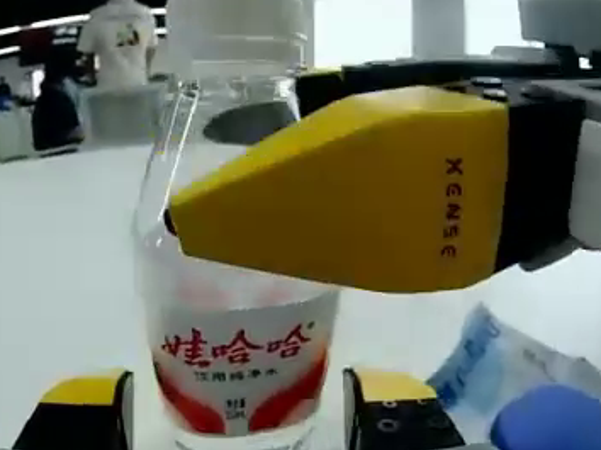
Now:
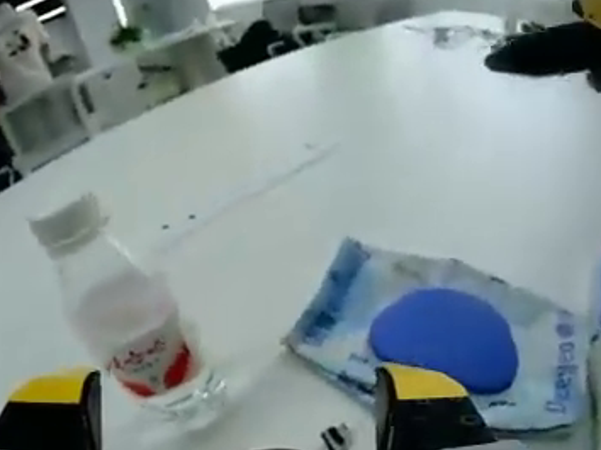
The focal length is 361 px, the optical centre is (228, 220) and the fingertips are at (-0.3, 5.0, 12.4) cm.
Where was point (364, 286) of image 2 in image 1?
[491, 368]
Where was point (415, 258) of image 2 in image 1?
[544, 348]
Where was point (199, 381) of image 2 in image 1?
[293, 434]
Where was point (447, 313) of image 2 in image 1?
[572, 415]
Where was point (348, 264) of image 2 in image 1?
[480, 336]
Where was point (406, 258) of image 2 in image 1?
[536, 345]
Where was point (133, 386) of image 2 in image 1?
[186, 405]
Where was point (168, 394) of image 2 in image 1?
[240, 439]
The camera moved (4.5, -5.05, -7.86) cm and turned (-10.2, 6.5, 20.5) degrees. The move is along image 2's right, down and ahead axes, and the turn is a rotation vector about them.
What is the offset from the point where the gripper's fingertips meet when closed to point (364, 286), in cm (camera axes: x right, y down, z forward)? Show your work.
In image 1: (491, 368)
Lens distortion: too large to triangulate
Depth ≈ 26.4 cm
Right of the camera ≈ 10.5 cm
Down from the camera ≈ 5.1 cm
From the fingertips = (right, down, depth) - fingertips = (10.5, 5.1, 26.4) - (-0.3, 5.0, 12.4) = (10.8, 0.1, 14.0) cm
Between the fingers? no
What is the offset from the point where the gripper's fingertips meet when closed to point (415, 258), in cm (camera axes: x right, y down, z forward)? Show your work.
In image 1: (544, 348)
Lens distortion: significant, but it mostly cancels in the depth
Without the rotation = (544, 348) rotated by (10.2, -6.5, -20.5) degrees = (485, 175)
Parallax in y = 175 - 258 = -83 px
Pixels from centre = 175 - 220 = -45 px
Depth = (focal length × move down - pixels from centre × move ahead) / parallax = (361 × (-5.05) - (-45) × (-7.86)) / (-83) = (-1823.05 - 353.7) / (-83) = -2176.75 / (-83) = 26.2 cm
Right of the camera ≈ 15.0 cm
Down from the camera ≈ 3.1 cm
From the fingertips = (right, down, depth) - fingertips = (15.0, 3.1, 26.2) - (-0.3, 5.0, 12.4) = (15.3, -1.9, 13.8) cm
Between the fingers? no
